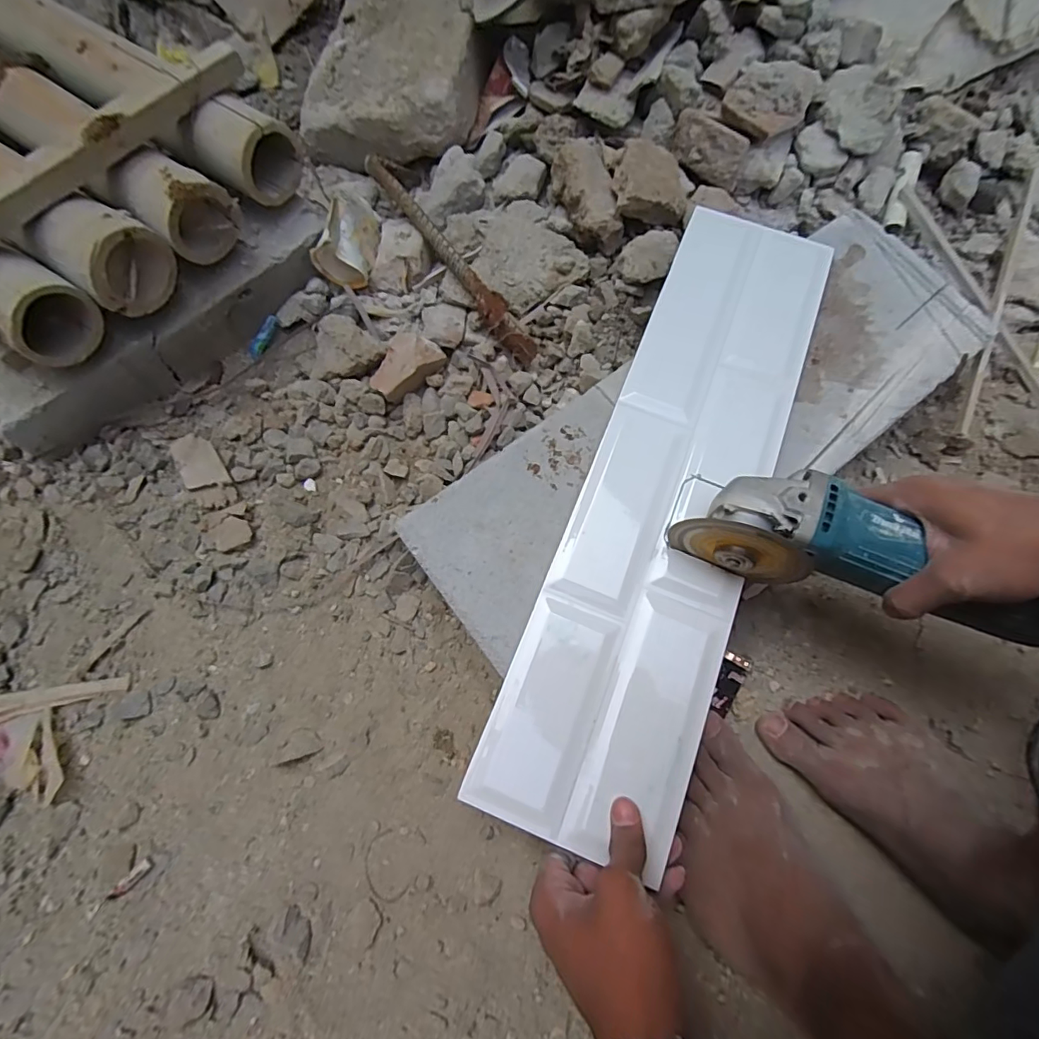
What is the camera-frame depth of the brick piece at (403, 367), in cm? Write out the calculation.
Opposite edges: (376, 392), (429, 340)
True span across the view ≈ 7.7 cm
Apparent span = √((429 − 376)² + (392 − 340)²) = 74 px
Focal length ≈ 510 px
Distance from the camera = focal length × true span / apparent span = 510 × 7.7 / 74 = 53.1 cm
